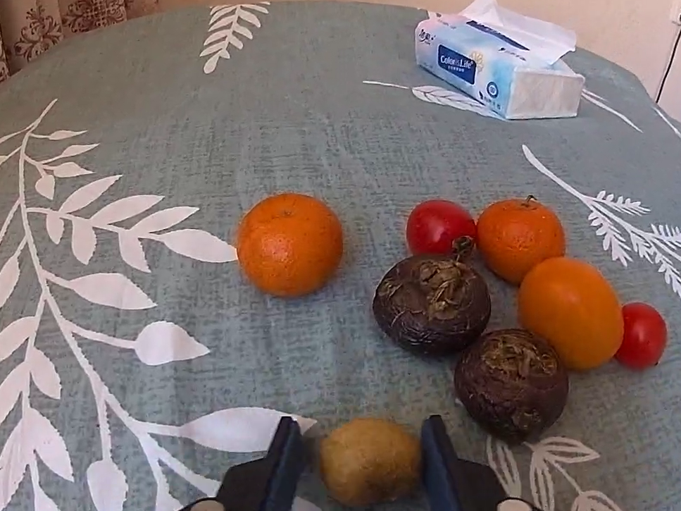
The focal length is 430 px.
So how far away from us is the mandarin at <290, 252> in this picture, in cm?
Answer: 14.4 centimeters
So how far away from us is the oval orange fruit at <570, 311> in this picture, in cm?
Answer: 13.7 centimeters
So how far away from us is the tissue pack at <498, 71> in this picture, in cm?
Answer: 26.3 centimeters
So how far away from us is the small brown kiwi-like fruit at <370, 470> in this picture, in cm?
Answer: 10.5 centimeters
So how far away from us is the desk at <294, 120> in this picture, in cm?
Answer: 24.6 centimeters
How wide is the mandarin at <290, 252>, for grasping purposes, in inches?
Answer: 1.5 inches
